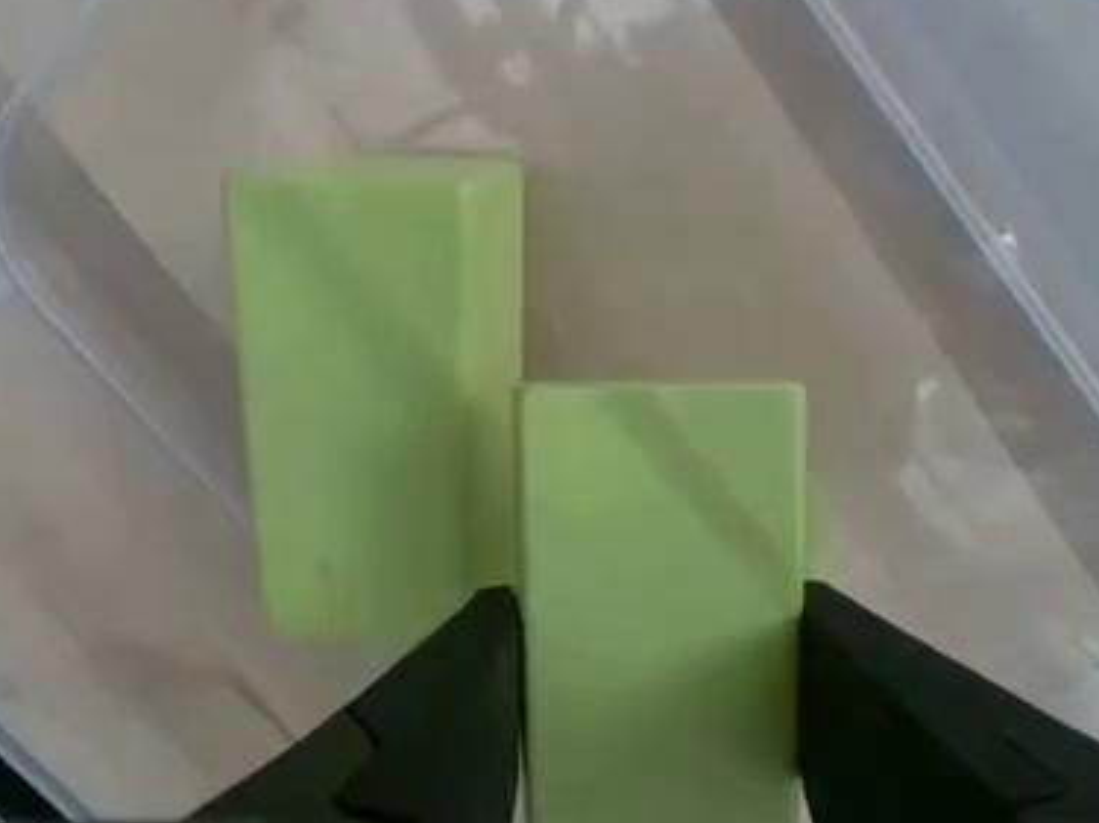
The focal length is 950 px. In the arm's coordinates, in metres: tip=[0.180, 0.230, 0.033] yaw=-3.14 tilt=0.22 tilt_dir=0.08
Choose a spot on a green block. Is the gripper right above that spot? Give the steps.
Green block: at (376, 244)
Spot straight below the gripper: (659, 624)
Gap right in the image ≈ -0.036 m
Gap up in the image ≈ 0.040 m
Image right, in the arm's axes = (cos(yaw), sin(yaw)) = (cos(-3.14), sin(-3.14)) = (-1.000, -0.002)
Image up, in the arm's axes = (-sin(yaw), cos(yaw)) = (0.002, -1.000)
Move = gap right × image right + gap up × image up = -0.036 × (-1.000, -0.002) + 0.040 × (0.002, -1.000) = (0.036, -0.040) m
Goal = tip + move = (0.180, 0.230) + (0.036, -0.040) = (0.216, 0.190) m
Distance to move = √(0.036² + (-0.040)²) = 0.054 m
Lined up (within 0.02 m)? 0.054 ≥ 0.02, so no
